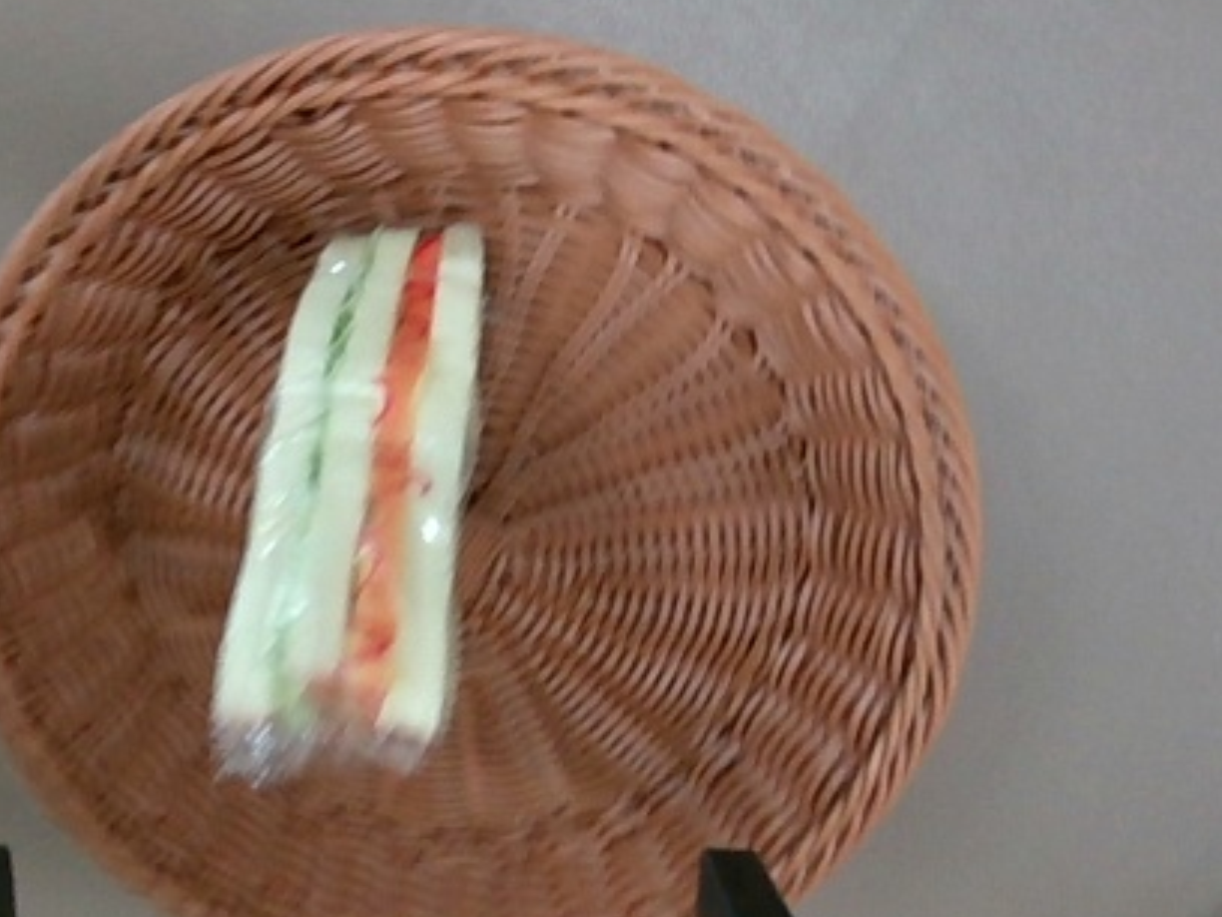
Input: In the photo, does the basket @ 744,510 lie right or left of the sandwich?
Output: right
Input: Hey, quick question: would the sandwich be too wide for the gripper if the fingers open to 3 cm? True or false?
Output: true
